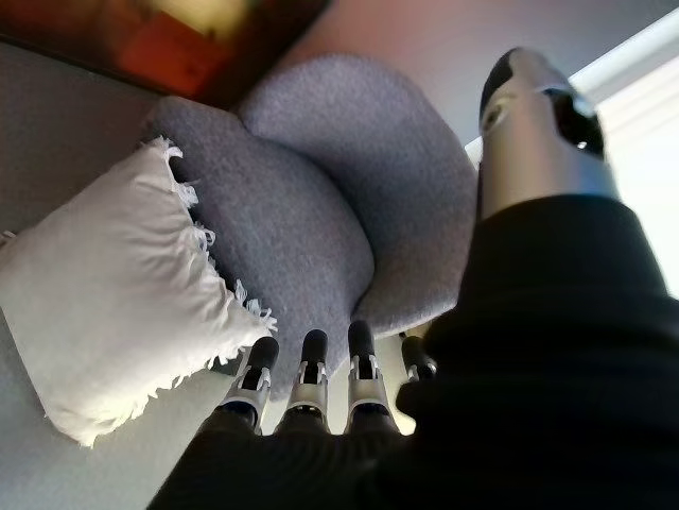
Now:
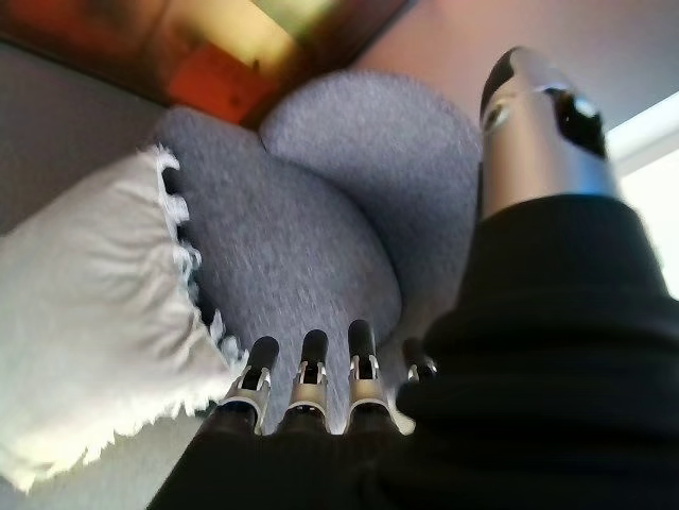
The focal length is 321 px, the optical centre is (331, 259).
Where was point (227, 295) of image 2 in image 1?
[245, 266]
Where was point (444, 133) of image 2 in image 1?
[400, 105]
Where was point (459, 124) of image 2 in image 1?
[413, 97]
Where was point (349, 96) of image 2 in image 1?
[320, 77]
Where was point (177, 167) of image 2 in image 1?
[181, 156]
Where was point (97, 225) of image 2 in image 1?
[129, 216]
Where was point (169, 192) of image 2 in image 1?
[178, 180]
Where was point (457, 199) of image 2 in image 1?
[415, 165]
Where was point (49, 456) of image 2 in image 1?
[112, 413]
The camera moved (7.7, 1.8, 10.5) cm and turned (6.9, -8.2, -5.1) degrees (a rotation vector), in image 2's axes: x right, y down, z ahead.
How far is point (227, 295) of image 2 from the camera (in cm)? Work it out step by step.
Match in image 1: (245, 266)
Lens distortion: small
With the camera's turn undone = (245, 266) rotated by (-6.9, 8.2, 5.1) degrees = (290, 299)
Parallax in x = 290 − 227 = 63 px
Pixels from centre = 290 − 331 = -41 px
Depth = (focal length × move right − pixels from centre × move ahead) / parallax = (321 × 7.7 − (-41) × 10.5) / 63 = (2471.7 − (-430.5)) / 63 = 2902.2 / 63 = 46.1 cm
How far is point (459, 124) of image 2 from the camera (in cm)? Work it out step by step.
Match in image 1: (413, 97)
Lens distortion: small
With the camera's turn undone = (413, 97) rotated by (-6.9, 8.2, 5.1) degrees = (471, 146)
Parallax in y = 146 − 124 = 22 px
Pixels from centre = 146 − 259 = -113 px
Depth = (focal length × move down − pixels from centre × move ahead) / parallax = (321 × 1.8 − (-113) × 10.5) / 22 = (577.8 − (-1186.5)) / 22 = 1764.3 / 22 = 80.2 cm
